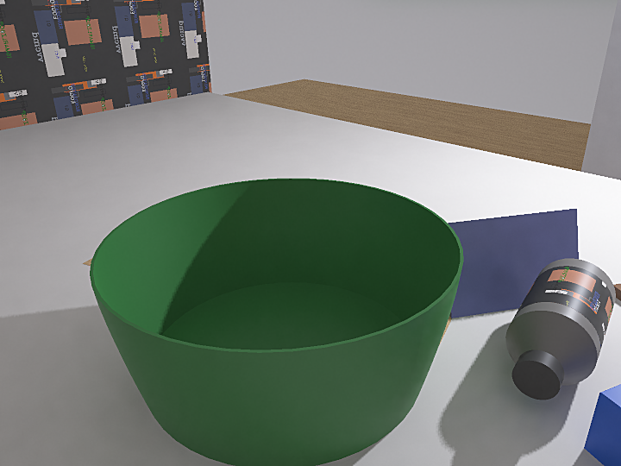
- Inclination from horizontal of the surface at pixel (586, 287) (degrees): 21
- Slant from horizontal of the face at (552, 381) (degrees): 90
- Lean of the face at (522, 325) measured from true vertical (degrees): 32
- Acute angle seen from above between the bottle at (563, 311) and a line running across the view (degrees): 56
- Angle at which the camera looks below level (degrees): 26
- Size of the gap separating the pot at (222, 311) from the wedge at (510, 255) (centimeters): 3
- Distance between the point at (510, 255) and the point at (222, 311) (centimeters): 26
